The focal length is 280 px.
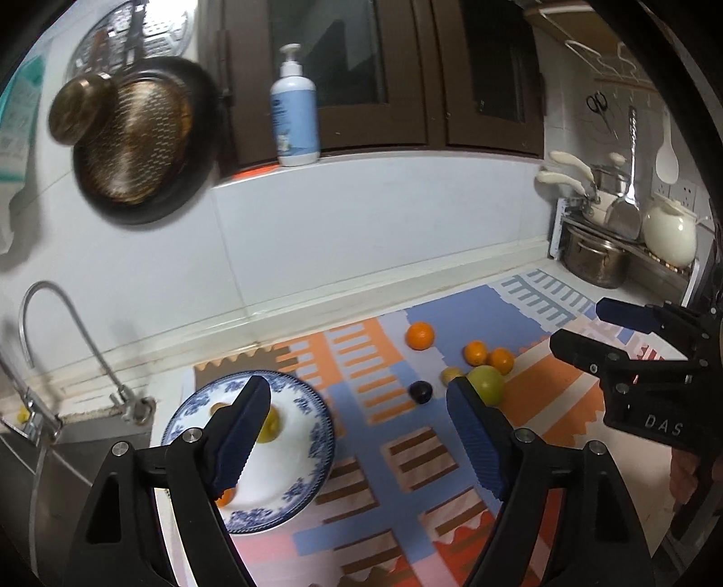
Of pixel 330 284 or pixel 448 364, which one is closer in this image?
pixel 448 364

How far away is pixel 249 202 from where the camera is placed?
32.9 centimetres

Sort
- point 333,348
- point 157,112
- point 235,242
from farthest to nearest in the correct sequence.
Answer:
1. point 333,348
2. point 235,242
3. point 157,112

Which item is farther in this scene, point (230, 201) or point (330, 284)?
point (330, 284)

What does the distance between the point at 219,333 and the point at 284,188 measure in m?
0.234

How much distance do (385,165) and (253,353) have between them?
1.118ft

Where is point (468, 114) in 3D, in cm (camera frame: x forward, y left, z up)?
(42.6, -22.0, 38.6)

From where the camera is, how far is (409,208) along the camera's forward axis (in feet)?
1.379

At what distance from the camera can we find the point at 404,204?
0.414 m

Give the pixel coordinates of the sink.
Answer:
[68, 452]

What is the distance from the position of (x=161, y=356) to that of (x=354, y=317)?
0.330 meters

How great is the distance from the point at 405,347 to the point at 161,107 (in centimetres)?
44.3

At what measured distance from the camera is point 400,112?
0.393m

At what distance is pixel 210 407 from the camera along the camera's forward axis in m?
0.305

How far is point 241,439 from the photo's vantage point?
8.0 cm

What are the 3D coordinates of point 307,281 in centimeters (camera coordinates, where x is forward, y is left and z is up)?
(42.0, 7.7, 3.8)

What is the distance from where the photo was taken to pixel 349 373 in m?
0.355

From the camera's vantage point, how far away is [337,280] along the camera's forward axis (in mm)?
438
